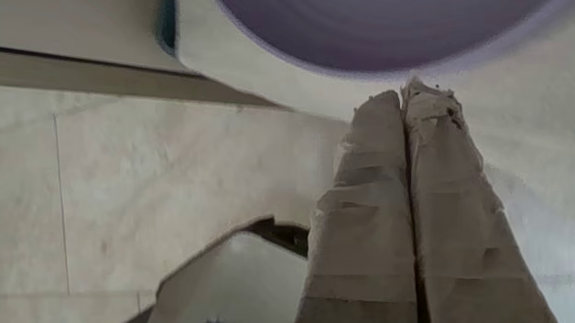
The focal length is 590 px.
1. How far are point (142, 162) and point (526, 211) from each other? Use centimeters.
~65.5 centimeters
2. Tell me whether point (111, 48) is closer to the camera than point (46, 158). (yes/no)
Yes
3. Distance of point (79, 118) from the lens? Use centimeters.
~114.1 centimeters
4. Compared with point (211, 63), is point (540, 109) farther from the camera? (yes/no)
No
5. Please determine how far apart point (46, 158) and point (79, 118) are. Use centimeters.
~12.8 centimeters
